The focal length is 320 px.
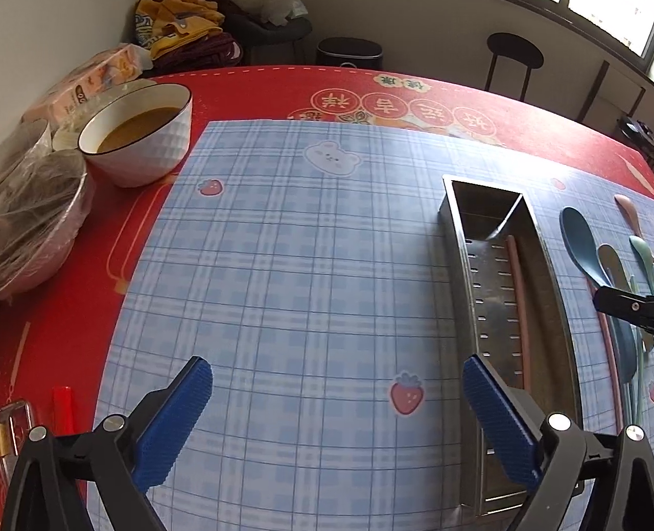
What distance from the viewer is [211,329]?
0.747ft

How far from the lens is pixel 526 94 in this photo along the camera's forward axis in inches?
41.07

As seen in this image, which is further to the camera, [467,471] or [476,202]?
[476,202]

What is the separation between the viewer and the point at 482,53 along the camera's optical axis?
3.073 feet

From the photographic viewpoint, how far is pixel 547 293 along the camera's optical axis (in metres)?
0.217

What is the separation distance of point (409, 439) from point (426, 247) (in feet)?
0.544

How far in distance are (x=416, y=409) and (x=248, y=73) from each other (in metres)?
0.559

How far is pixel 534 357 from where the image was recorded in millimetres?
214

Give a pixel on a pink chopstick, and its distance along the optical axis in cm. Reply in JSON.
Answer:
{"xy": [518, 296], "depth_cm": 24.4}

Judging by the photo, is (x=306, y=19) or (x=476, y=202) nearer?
(x=476, y=202)

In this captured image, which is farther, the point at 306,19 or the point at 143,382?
the point at 306,19

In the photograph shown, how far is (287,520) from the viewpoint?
0.508ft

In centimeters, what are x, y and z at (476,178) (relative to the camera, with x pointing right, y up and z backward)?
(17.7, 10.3, -33.3)

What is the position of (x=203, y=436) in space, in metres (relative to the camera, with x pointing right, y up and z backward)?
(-0.086, -0.118, -0.183)

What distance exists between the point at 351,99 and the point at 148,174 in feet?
0.984

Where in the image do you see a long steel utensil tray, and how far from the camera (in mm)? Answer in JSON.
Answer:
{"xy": [555, 296], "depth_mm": 208}

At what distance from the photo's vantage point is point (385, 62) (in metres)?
1.038

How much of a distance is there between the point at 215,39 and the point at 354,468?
0.836 metres

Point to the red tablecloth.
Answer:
[56,337]

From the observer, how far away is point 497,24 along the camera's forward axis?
0.814 metres
